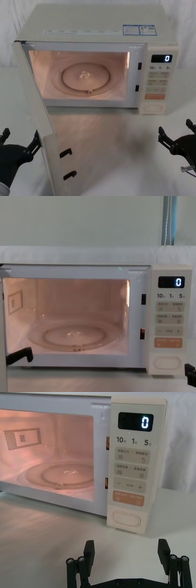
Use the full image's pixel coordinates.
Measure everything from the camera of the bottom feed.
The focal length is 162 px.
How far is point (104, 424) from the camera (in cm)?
25.2
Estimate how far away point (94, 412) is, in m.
0.248
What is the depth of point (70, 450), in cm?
62.4
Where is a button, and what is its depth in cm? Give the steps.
Pixel: (126, 519)
Endpoints: (112, 515), (140, 522)
Size in the image = sqrt((140 - 112)^2 + (522 - 515)^2) = 29 px
Physical size: about 5.7 cm
Depth = focal length * physical size / size in the image = 162 * 5.7 / 29 = 31.8 cm
